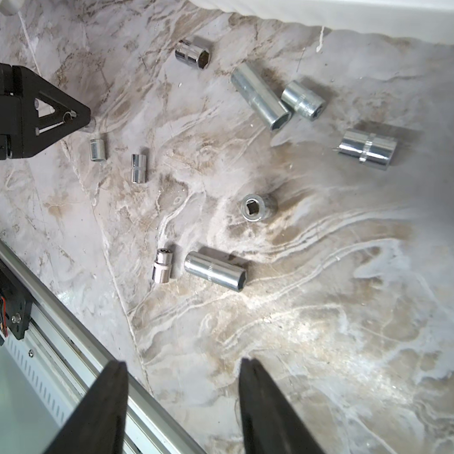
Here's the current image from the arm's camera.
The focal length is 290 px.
### What lateral correction lines the TCP up with the chrome socket at pixel (246, 80)? [mm] No need to be exact.
40mm to the right

### To reach the short socket at pixel (258, 206), how far do I go left or right, up or down, forward or back? [mm] No need to be exact.
46mm to the right, 5mm up, 108mm forward

### you need to point at the chrome socket at pixel (246, 80) - up or down in your camera picture?
up

